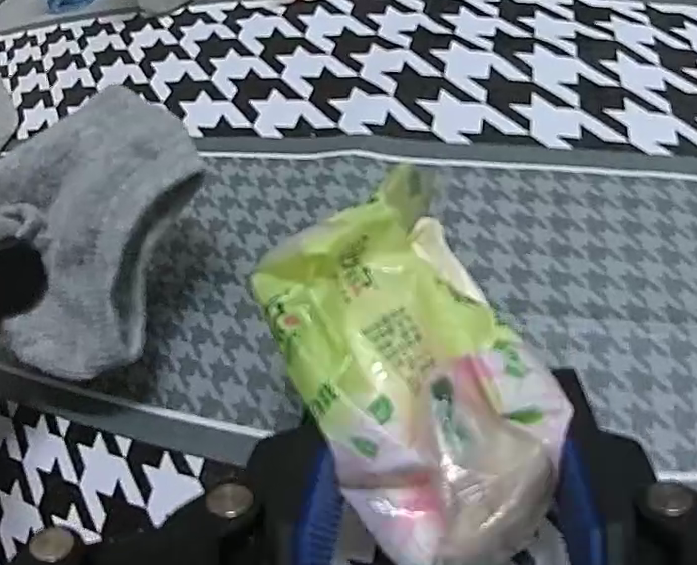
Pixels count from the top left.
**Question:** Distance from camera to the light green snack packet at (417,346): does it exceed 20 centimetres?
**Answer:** No

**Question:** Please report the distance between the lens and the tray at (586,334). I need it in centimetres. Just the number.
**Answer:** Tray not found

